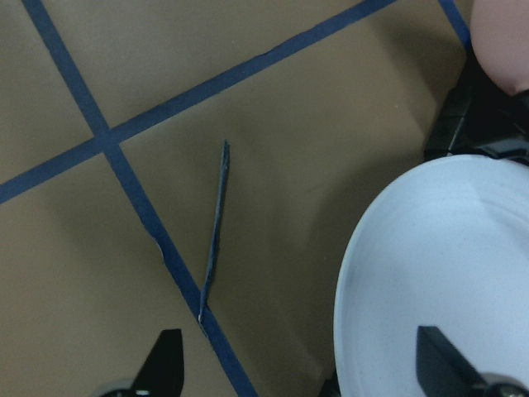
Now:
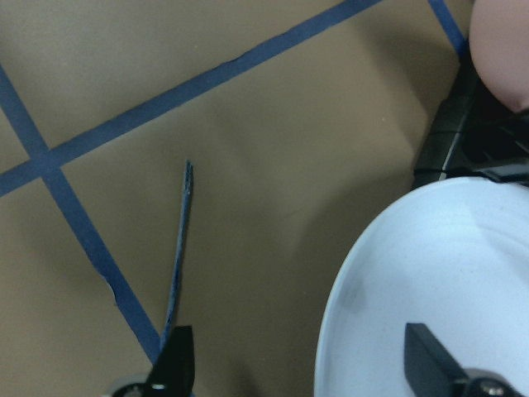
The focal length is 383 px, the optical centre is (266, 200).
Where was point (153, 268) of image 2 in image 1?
[195, 231]
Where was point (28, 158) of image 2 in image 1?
[93, 136]
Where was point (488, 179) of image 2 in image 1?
[488, 157]
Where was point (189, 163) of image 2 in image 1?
[227, 142]
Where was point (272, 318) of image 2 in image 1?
[297, 277]
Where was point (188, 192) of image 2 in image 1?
[225, 167]
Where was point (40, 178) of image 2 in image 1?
[102, 153]
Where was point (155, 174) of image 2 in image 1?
[198, 152]
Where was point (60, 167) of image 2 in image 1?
[119, 144]
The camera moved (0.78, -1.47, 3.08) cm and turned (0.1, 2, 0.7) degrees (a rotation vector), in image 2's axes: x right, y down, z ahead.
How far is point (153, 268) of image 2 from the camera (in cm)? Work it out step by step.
Same point in image 1: (195, 231)
Lens distortion: small
With the camera's turn undone = (195, 231) rotated by (-0.1, -2, -0.7) degrees = (181, 233)
Parallax in y = 233 - 268 = -35 px
Pixels from centre = 233 - 200 = 33 px
Depth = (focal length * move down - pixels from centre * move ahead) / parallax = (383 * (-1.47) - 33 * 3.08) / (-35) = (-563.01 - 101.64) / (-35) = -664.65 / (-35) = 19.0 cm
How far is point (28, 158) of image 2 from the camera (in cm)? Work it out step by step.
Same point in image 1: (93, 136)
Lens distortion: small
With the camera's turn undone = (93, 136) rotated by (-0.1, -2, -0.7) degrees = (76, 138)
Parallax in x = 76 - 28 = 48 px
Pixels from centre = 76 - 266 = -190 px
Depth = (focal length * move right - pixels from centre * move ahead) / parallax = (383 * 0.78 - (-190) * 3.08) / 48 = (298.74 - (-585.2)) / 48 = 883.94 / 48 = 18.4 cm
